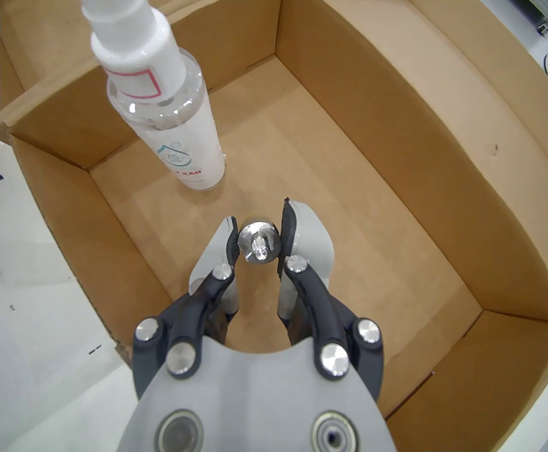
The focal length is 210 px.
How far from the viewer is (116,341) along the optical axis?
8.9cm

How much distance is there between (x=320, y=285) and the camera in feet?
0.263

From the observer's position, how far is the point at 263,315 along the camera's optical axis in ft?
0.508

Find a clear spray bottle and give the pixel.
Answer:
(166, 116)

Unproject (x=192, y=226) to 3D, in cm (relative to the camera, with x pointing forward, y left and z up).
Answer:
(16.3, 6.0, -0.8)

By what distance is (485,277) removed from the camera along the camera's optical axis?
148mm

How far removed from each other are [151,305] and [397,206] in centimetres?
20.6

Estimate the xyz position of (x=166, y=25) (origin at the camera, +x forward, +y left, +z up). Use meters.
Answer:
(0.061, 0.032, 0.061)

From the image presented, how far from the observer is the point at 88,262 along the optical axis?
0.343 feet

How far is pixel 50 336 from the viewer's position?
14.8 cm

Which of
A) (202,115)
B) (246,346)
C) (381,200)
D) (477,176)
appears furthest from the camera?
(381,200)

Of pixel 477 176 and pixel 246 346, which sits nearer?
pixel 477 176

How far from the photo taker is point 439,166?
134mm

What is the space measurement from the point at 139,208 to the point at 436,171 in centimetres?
22.6

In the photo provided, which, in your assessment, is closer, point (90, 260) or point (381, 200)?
point (90, 260)

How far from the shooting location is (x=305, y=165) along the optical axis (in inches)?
6.96

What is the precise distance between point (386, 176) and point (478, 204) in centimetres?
6.7

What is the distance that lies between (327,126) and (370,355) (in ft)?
0.582
